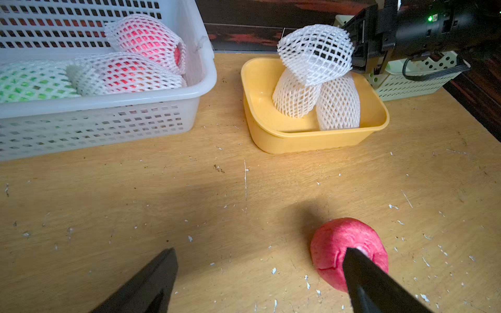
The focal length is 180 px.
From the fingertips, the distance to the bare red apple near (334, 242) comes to 11.5 cm.
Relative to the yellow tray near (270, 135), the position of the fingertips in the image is lower.
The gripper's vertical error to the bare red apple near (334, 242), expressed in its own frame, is 6.2 cm down.
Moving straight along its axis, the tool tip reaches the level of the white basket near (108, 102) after 9.9 cm.
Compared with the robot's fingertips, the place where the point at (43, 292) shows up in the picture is lower.
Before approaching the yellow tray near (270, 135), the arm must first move 2.0 cm to the right and 0.6 cm up.
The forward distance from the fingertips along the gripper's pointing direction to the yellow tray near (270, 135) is 16.4 cm.
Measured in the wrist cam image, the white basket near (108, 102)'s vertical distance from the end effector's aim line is 5.9 cm up.
